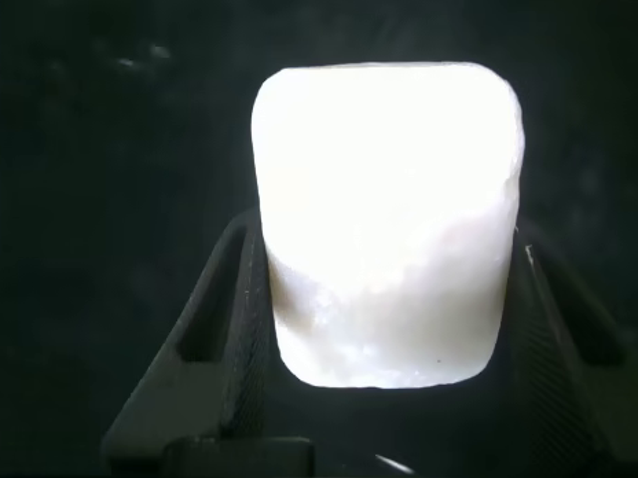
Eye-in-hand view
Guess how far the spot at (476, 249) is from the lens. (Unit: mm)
108 mm

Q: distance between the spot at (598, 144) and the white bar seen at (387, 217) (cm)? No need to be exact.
12 cm

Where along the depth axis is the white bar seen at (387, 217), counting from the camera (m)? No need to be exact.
0.11 m

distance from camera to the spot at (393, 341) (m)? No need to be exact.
0.12 m

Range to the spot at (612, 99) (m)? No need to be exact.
0.17 m

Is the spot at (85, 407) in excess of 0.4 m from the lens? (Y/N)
N

